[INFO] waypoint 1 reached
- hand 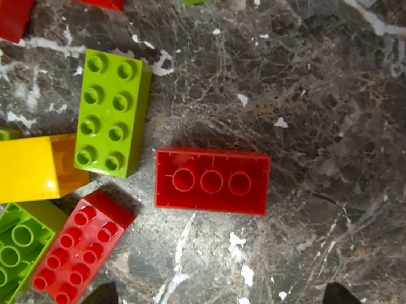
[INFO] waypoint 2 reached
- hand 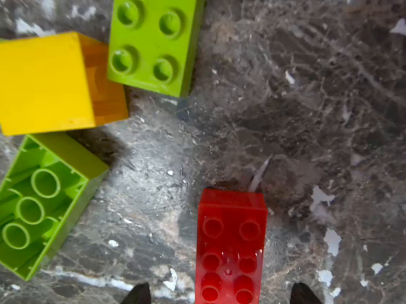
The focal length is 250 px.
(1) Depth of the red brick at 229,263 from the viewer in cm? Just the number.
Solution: 11.3
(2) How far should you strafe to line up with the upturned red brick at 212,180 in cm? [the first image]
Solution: left: 0.2
